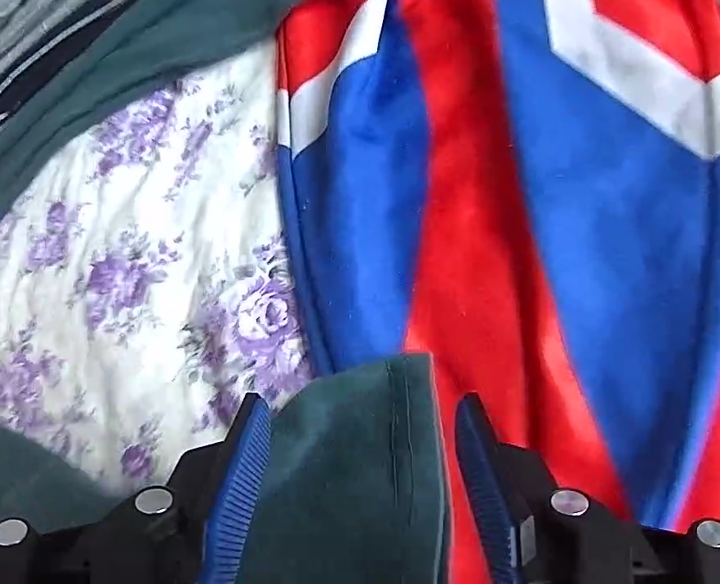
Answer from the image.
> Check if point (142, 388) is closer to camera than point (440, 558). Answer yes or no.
no
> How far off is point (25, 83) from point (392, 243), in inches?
13.8
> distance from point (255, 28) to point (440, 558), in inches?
10.1
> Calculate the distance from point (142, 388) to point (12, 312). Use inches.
4.9
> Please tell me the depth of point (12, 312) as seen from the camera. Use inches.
9.5
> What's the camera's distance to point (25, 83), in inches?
12.4
